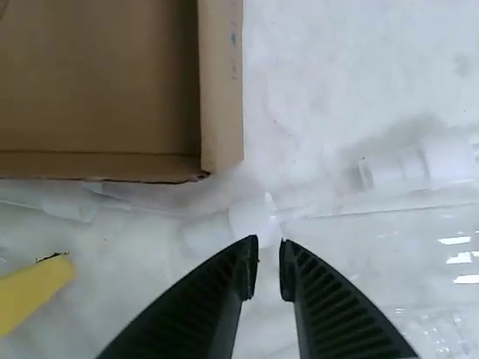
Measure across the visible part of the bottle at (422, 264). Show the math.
Physical span ~ 5.0 cm
Endpoints: (418, 209), (427, 310)
Span in pixels = sqrt((427 - 418)**2 + (310 - 209)**2) = 101 px
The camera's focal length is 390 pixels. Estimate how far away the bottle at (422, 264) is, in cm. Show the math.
Distance from the camera = focal length * physical span / span in pixels = 390 * 5.0 / 101 = 19.3 cm
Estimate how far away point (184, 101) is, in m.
0.18
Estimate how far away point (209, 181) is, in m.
0.19
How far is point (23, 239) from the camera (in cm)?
19.6
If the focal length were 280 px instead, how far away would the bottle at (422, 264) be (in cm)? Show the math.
Distance from the camera = focal length * physical span / span in pixels = 280 * 5.0 / 101 = 13.9 cm
